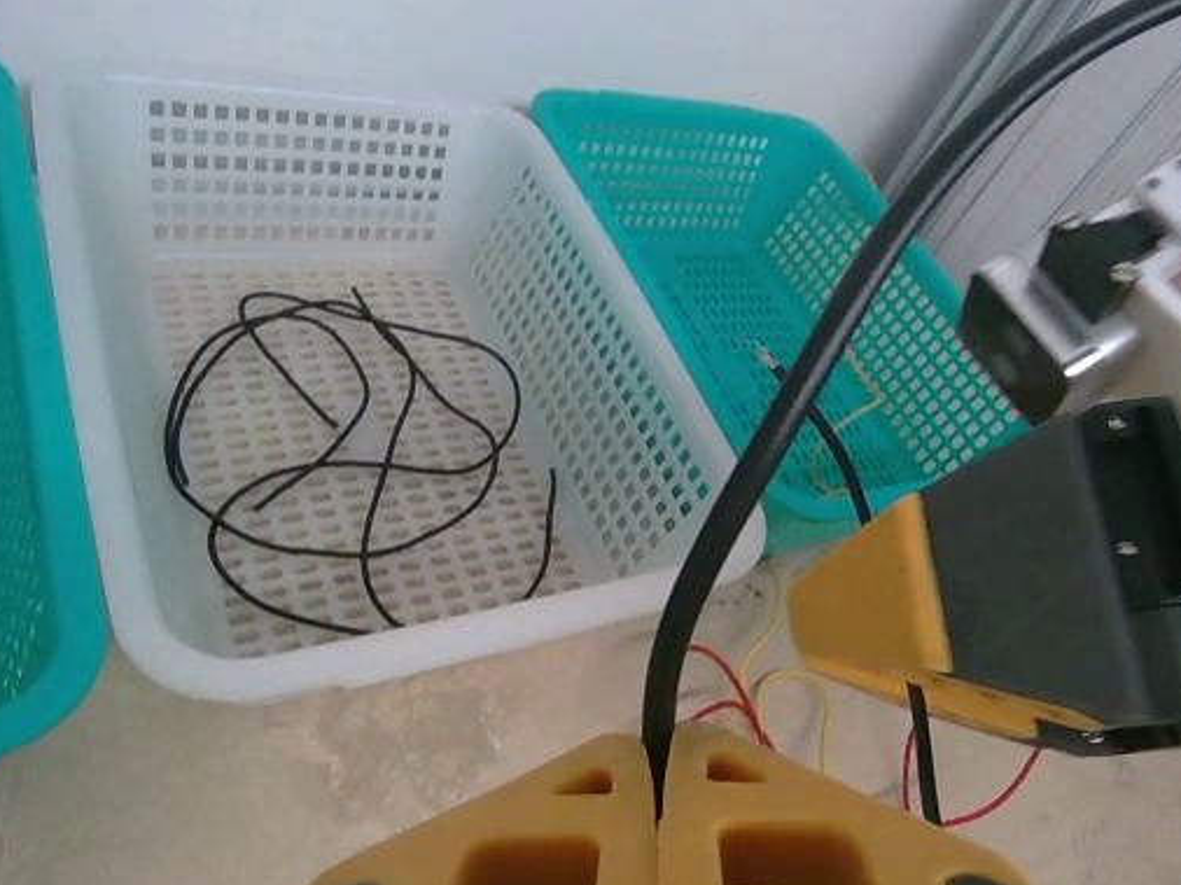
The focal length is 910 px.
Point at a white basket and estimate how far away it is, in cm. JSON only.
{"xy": [197, 190], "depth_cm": 50.0}
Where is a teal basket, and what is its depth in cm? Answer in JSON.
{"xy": [5, 584], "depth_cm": 34.1}
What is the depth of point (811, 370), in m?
0.091
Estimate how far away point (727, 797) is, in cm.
7.6
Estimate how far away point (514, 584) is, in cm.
46.4
